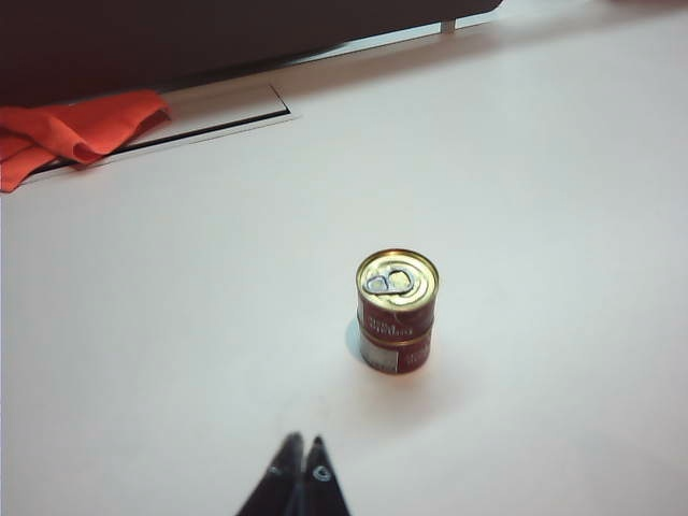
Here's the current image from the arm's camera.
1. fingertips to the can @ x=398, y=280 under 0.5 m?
yes
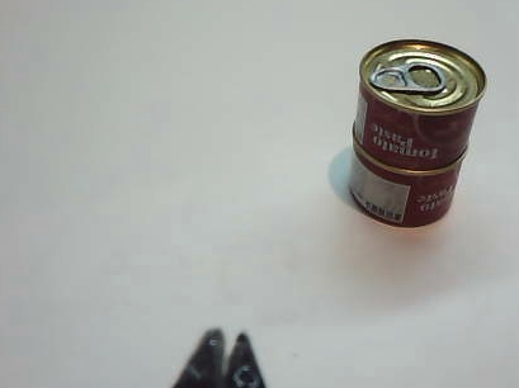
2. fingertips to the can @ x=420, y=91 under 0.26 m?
yes
